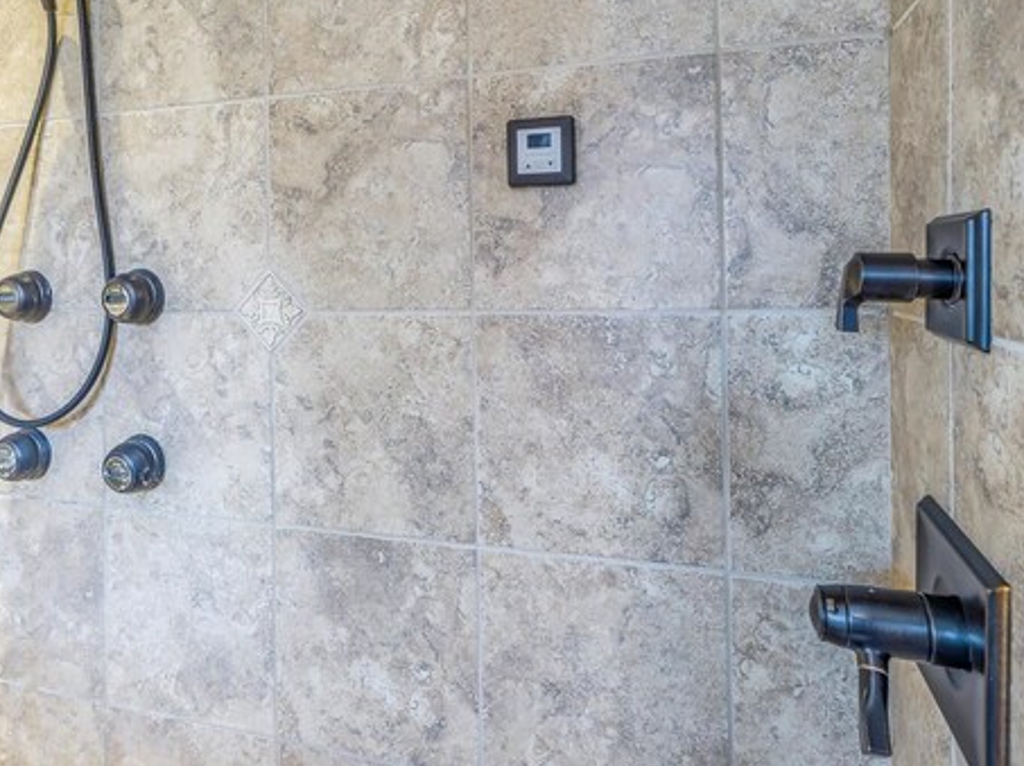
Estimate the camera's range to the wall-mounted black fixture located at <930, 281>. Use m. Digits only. 0.69
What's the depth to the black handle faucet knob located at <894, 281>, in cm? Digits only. 70
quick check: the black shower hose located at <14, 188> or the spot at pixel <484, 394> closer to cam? spot at pixel <484, 394>
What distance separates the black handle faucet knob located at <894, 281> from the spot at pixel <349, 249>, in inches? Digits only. 27
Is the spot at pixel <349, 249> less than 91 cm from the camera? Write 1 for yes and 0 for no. 0
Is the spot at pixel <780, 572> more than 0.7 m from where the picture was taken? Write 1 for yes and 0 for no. 1
